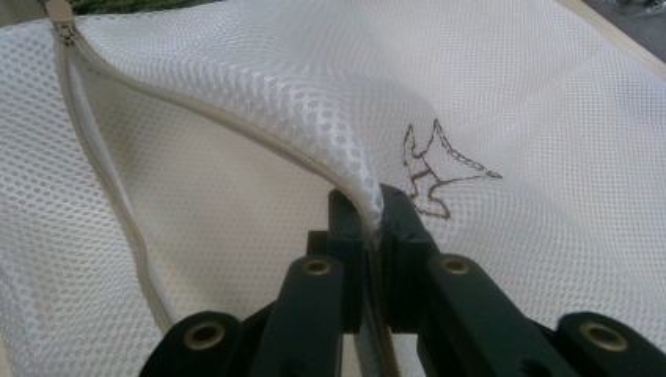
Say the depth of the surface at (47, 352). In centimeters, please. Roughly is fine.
14

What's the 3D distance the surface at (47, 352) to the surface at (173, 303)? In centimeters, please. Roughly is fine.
5

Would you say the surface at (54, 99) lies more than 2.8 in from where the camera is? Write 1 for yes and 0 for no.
1

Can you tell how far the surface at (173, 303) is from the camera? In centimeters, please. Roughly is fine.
17

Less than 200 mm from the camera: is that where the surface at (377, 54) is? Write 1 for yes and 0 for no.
0

